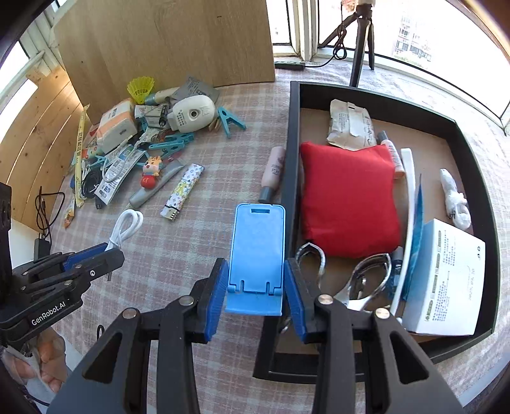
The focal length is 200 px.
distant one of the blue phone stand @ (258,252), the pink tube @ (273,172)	pink tube
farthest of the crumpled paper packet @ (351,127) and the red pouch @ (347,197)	crumpled paper packet
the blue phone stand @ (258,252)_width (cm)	3.2
